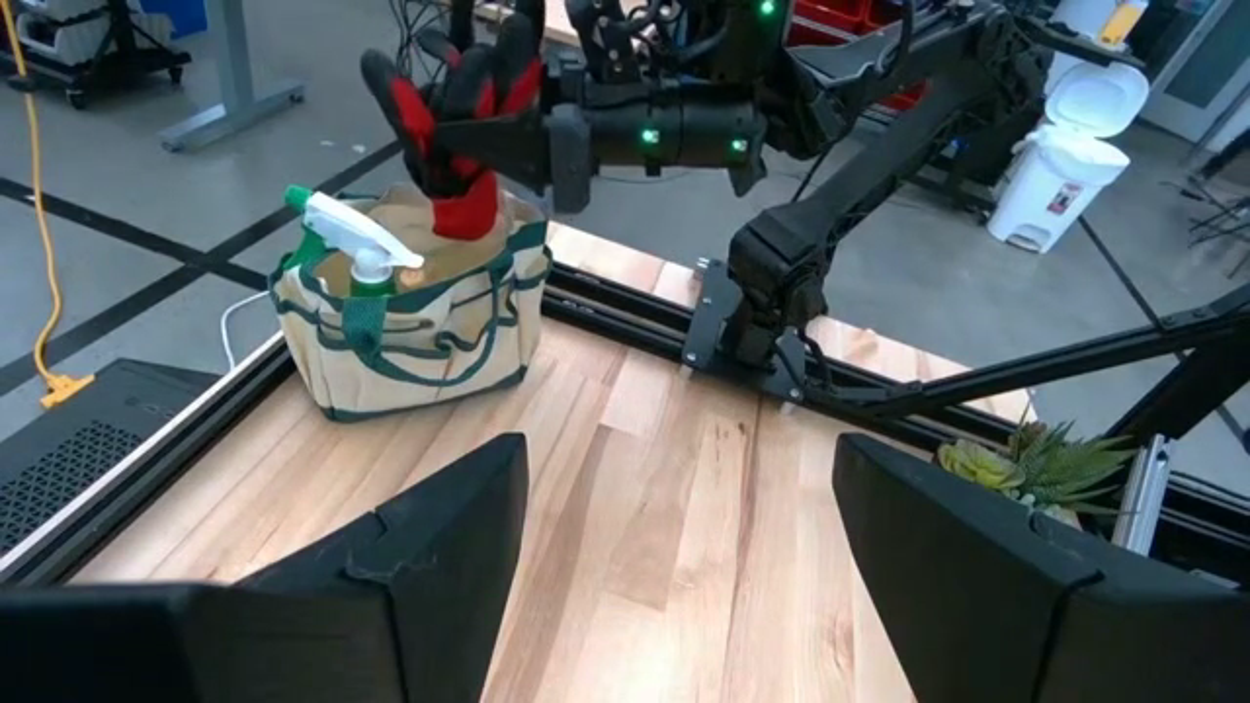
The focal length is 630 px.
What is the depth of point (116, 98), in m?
2.411
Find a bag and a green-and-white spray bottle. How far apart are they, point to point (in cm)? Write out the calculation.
Bag: at (426, 344), depth: about 44.3 cm
Green-and-white spray bottle: at (348, 233), depth: about 41.8 cm
Difference across the image: about 8.6 cm
Depth difference = 44.3 - 41.8 = 2.5 cm
Total distance = sqrt(difference across the image^2 + depth difference^2) = sqrt(8.6^2 + 2.5^2) = 9.0 cm
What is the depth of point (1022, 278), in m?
3.218
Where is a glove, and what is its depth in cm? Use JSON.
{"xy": [489, 88], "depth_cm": 38.9}
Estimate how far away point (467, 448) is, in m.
0.507
